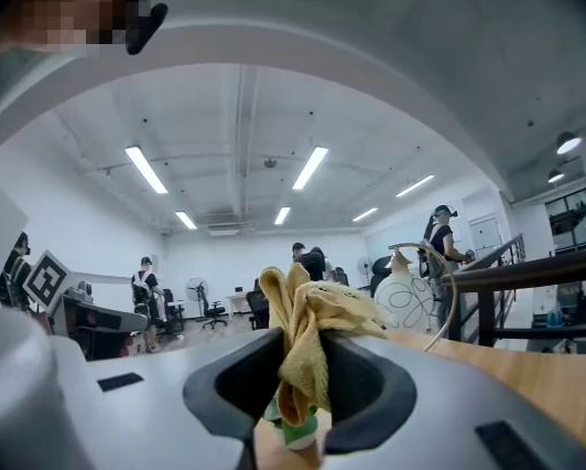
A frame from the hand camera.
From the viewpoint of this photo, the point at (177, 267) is 492 cm away.
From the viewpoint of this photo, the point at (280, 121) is 257 cm away.
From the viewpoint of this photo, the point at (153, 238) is 439 cm away.
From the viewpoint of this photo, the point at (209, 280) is 502 cm away.
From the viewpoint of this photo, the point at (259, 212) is 566 cm away.
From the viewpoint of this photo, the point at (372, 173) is 431 cm away.
